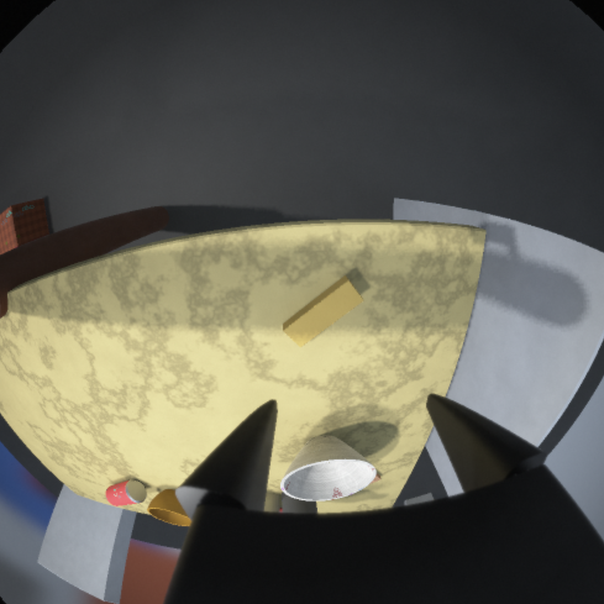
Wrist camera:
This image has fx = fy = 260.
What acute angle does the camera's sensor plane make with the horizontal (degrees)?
24
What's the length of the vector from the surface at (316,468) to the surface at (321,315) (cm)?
25.5
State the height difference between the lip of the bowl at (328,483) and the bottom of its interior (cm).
6.1
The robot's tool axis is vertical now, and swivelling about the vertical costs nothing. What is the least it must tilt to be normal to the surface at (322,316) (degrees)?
0
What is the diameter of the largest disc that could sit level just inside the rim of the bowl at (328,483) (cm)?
11.9
